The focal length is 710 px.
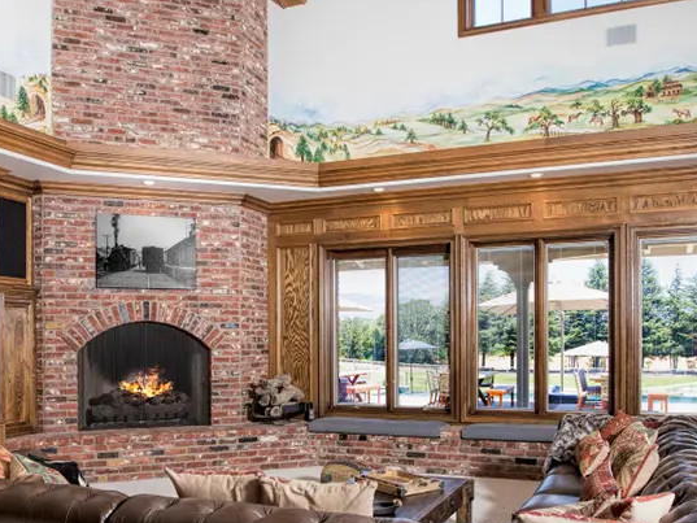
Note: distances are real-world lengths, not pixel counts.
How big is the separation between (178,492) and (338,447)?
4.72 meters

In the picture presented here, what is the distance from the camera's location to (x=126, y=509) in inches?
95.2

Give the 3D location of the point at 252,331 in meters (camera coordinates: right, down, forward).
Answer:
(-1.01, 0.76, 7.46)

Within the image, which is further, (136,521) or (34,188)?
(34,188)

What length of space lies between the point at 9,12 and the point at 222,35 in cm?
190

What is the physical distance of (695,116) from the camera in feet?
20.4

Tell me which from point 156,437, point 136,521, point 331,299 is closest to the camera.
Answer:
point 136,521

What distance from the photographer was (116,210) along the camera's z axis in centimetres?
700

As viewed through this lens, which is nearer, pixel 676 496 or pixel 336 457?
pixel 676 496

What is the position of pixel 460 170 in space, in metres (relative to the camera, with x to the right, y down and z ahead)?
(1.03, -0.81, 6.70)

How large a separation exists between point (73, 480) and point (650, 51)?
579cm

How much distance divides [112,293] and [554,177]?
4360mm

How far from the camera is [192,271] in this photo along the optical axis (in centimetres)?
714

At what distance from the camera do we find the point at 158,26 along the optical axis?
23.2 ft

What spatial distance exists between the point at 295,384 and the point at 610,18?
15.2 feet

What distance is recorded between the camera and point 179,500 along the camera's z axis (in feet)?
7.99

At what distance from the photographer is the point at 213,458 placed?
6.74 m

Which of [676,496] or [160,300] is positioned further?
[160,300]

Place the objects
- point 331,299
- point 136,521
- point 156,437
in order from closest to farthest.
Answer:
point 136,521, point 156,437, point 331,299

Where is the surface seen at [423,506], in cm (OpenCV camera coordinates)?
(39, 128, 356)

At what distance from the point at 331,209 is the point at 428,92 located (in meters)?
1.54

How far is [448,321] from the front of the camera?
24.0ft

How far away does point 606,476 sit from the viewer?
11.2 ft
